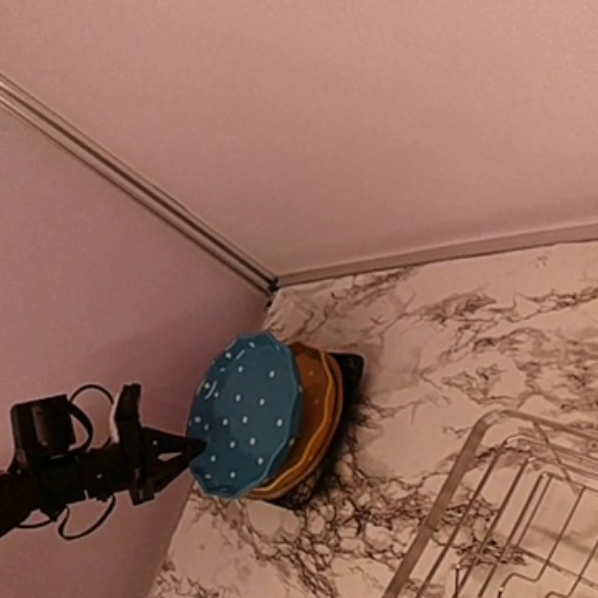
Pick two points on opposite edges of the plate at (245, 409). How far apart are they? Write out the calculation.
True span ≈ 20.0 cm
Edges: (227, 496), (263, 333)
Apparent span = √((263 - 227)² + (496 - 333)²) = 167 px
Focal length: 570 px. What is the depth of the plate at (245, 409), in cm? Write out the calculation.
Depth = focal length · true span / apparent span = 570 · 20.0 / 167 = 68.3 cm
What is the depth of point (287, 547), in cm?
62.2
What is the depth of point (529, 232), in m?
0.601
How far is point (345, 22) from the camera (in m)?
0.441
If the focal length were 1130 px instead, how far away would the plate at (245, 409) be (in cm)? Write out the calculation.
Depth = focal length · true span / apparent span = 1130 · 20.0 / 167 = 135.3 cm
